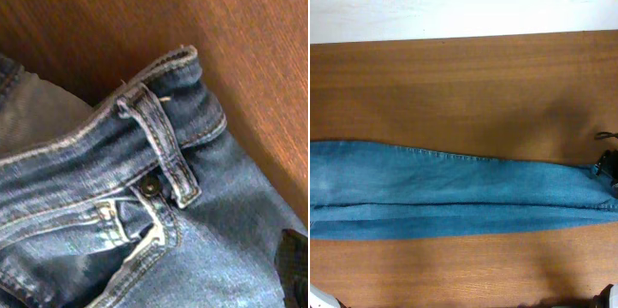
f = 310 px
Operator: I need to know whether the waistband at (x=108, y=123) is less than 0.1 m from the hand's fingertips. Answer yes or no.
Robot: Yes
